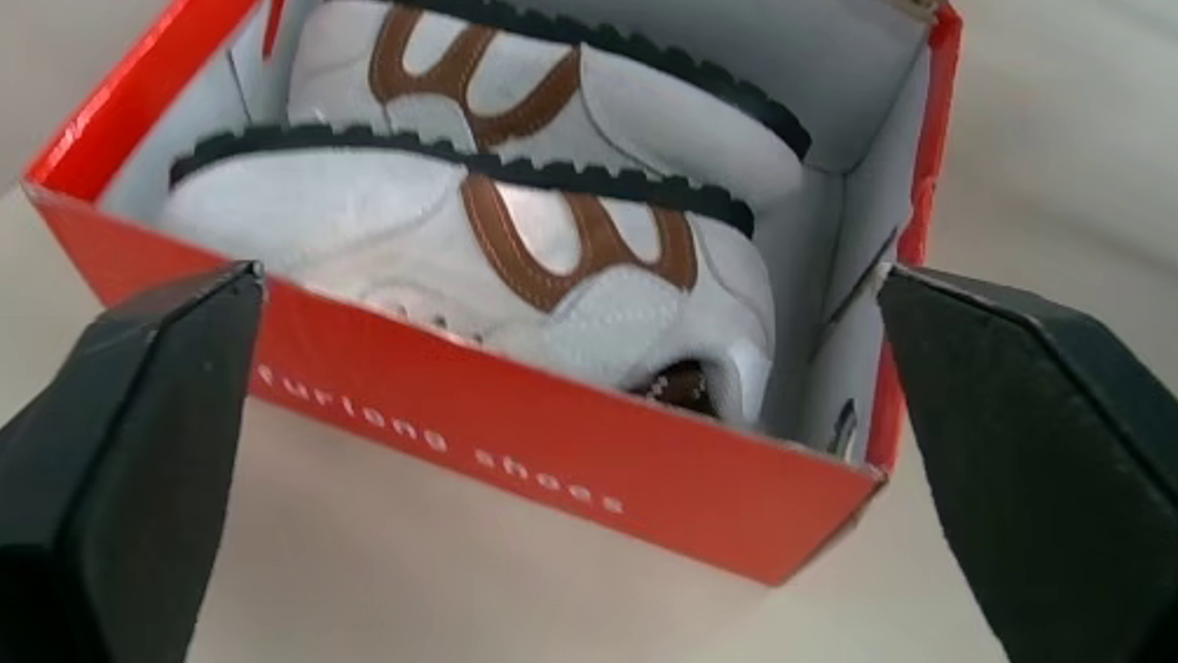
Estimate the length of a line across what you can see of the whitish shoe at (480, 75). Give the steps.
Actual size ≈ 14.7 cm
Endpoints: (302, 43), (806, 136)
Size in the image = √((806 - 302)² + (136 - 43)²) = 513 px
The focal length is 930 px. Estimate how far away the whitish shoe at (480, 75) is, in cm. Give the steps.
Depth = focal length × actual size / size in the image = 930 × 14.7 / 513 = 26.6 cm
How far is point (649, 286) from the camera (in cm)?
21.5
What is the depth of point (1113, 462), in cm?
6.6
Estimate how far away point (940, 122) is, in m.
0.219
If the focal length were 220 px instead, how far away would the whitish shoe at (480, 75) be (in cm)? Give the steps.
Depth = focal length × actual size / size in the image = 220 × 14.7 / 513 = 6.3 cm
